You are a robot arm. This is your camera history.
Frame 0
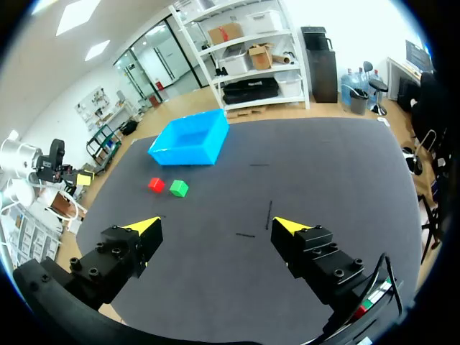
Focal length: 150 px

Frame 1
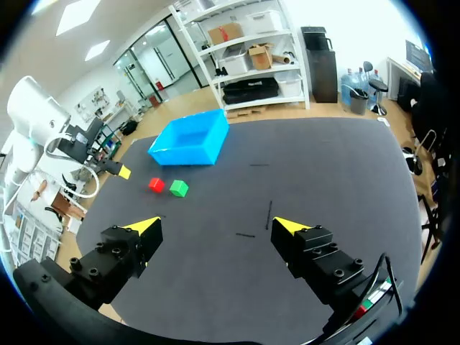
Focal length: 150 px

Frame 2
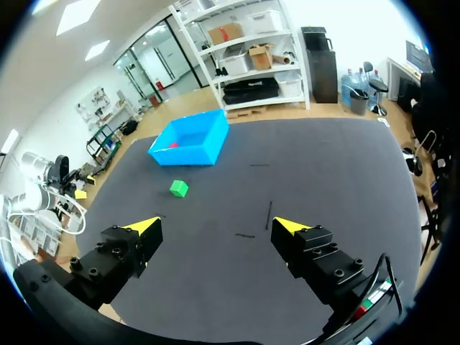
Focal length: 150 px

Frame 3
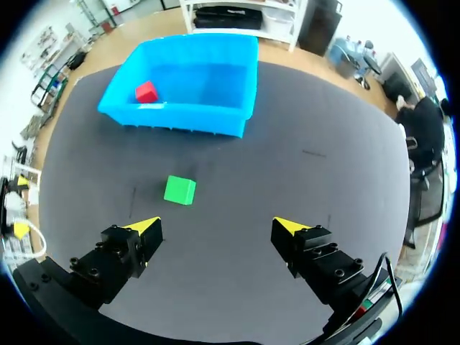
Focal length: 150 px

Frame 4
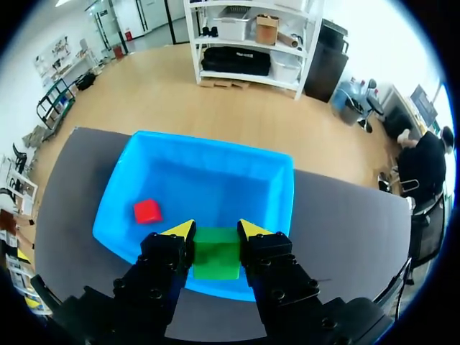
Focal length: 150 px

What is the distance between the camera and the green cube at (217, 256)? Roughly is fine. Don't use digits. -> Nine centimetres
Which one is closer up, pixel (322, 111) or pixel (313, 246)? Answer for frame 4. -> Pixel (313, 246)
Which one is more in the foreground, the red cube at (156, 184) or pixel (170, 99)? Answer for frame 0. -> The red cube at (156, 184)
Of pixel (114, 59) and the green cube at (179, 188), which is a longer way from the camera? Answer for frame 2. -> Pixel (114, 59)
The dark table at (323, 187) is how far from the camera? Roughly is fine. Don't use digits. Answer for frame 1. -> Twenty-five centimetres
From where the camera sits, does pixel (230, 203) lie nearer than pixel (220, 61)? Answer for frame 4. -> Yes
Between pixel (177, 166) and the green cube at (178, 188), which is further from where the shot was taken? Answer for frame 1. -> Pixel (177, 166)
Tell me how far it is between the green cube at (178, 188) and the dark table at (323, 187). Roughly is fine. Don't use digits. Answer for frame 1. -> Thirty-two centimetres
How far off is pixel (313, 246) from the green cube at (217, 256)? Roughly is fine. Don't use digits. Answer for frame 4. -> Eighteen centimetres
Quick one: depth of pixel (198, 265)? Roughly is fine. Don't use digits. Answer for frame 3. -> Eighteen centimetres
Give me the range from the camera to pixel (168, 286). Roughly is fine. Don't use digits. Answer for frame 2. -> Twenty-two centimetres
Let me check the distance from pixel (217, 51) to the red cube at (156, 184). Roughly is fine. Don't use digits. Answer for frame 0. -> One hundred ninety-nine centimetres
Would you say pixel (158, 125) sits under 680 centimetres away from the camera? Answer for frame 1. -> Yes
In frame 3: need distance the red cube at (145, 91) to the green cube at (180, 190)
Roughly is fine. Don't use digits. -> Eighteen centimetres
